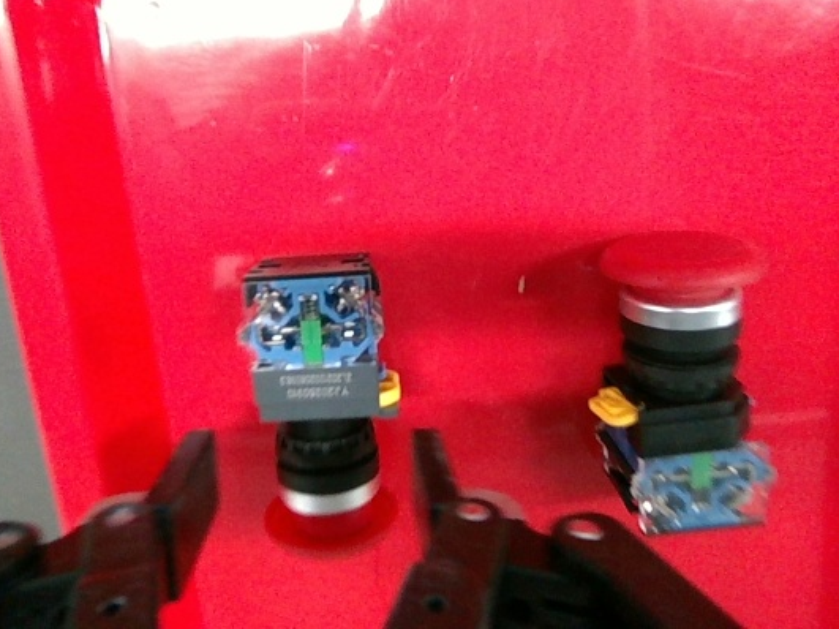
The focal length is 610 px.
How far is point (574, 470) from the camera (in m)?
0.190
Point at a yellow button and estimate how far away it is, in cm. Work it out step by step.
Location: (609, 406)
Edge pixels: (599, 394), (629, 424)
Apparent size = √((629 - 599)² + (424 - 394)²) = 42 px
Actual size ≈ 1.1 cm
Distance from the camera = focal length · actual size / apparent size = 610 · 1.1 / 42 = 16.0 cm
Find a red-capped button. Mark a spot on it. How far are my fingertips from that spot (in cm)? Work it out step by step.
Where the fingertips would meet: at (314, 488), depth ≈ 16.4 cm
Red-capped button: at (669, 266), depth ≈ 15.9 cm
Forward = object depth - fingertip depth = 15.9 - 16.4 = -0.5 cm
Right of the fingertips ≈ 9.3 cm
Down from the fingertips ≈ -6.0 cm
Distance = √(forward² + right² + down²) = √((-0.5)² + 9.3² + (-6.0)²) = 11.1 cm
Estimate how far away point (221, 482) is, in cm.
19.4
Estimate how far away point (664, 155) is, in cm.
16.9
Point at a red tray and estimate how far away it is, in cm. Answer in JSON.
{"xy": [465, 76], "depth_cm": 16.6}
